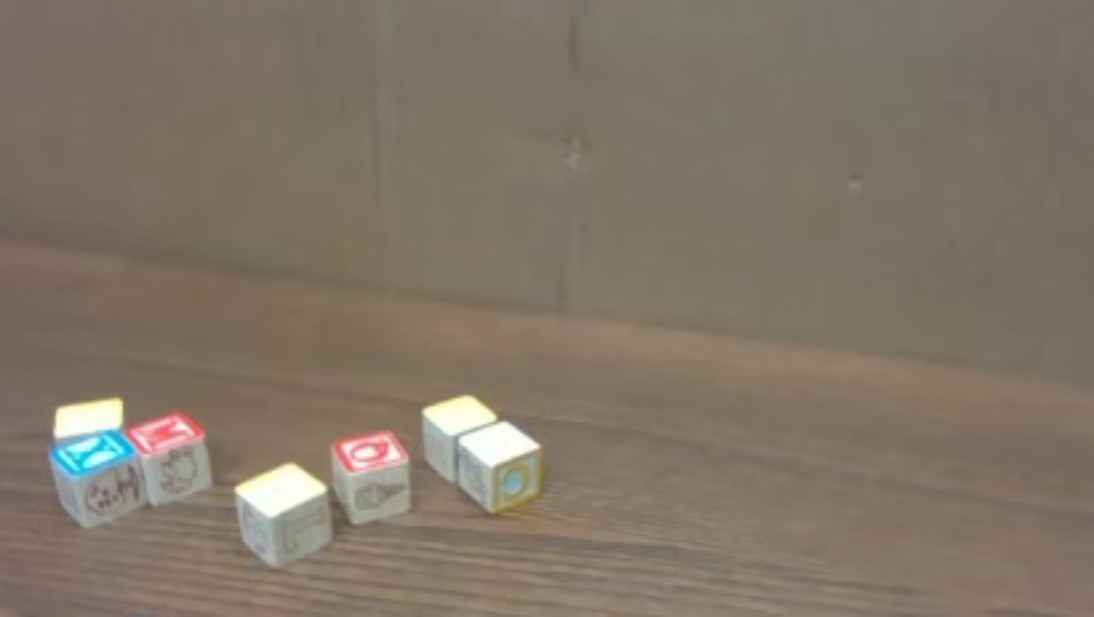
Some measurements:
- Ignore everything else; how wide is the pale block @ column 281, row 498?
- 43mm
- Where along the depth axis is the pale block @ column 281, row 498, counting from the camera?
- 382mm
